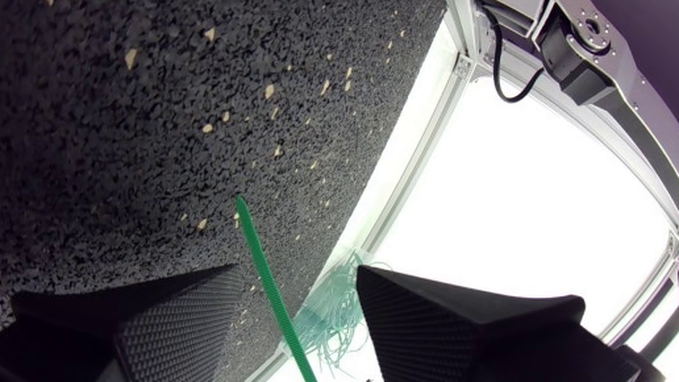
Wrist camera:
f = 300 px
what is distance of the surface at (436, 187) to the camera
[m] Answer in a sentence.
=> The camera is 0.673m from the surface at (436, 187).
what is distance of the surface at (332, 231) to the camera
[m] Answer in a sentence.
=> The camera is 0.305m from the surface at (332, 231).
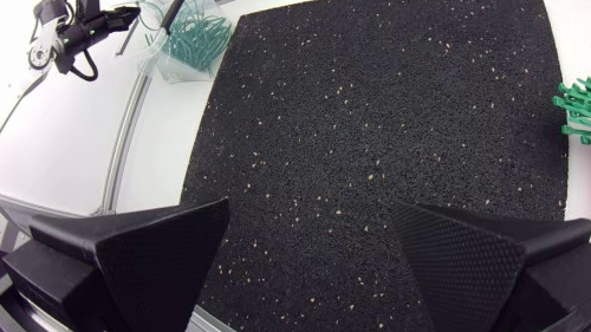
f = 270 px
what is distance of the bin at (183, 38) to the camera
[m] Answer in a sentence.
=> The camera is 0.470m from the bin at (183, 38).
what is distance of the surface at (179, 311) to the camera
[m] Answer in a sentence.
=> The camera is 0.068m from the surface at (179, 311).
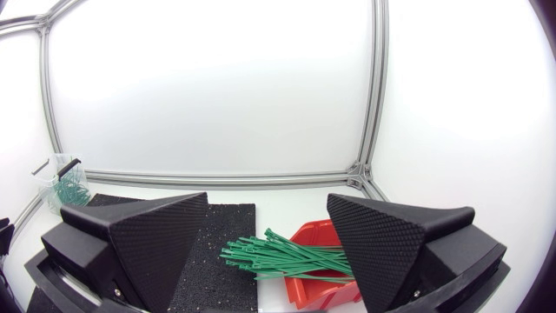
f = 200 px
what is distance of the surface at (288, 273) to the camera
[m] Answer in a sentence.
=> The camera is 0.281m from the surface at (288, 273).
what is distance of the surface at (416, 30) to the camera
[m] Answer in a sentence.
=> The camera is 0.317m from the surface at (416, 30).
